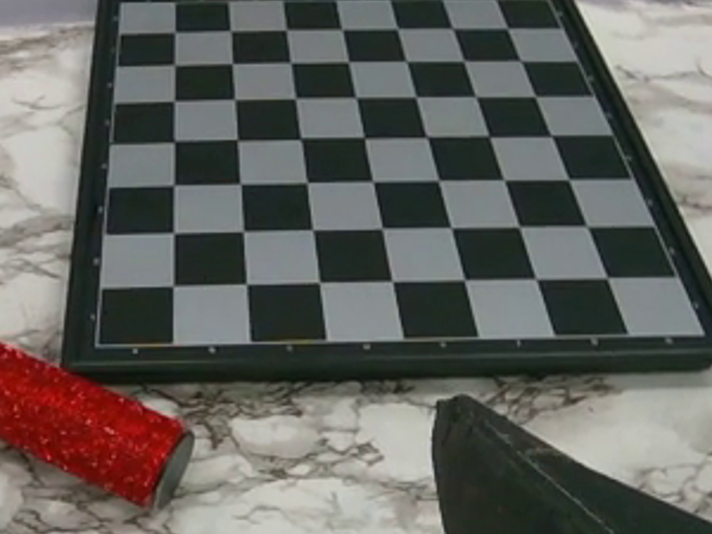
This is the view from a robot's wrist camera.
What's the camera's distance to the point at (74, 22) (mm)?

623 mm.

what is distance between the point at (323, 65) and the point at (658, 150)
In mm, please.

205 mm.

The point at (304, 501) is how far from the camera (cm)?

39.9 cm.

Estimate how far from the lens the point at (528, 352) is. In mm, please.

444 mm.

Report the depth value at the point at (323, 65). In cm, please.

57.8 cm.

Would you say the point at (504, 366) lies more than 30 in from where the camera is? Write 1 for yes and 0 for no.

0

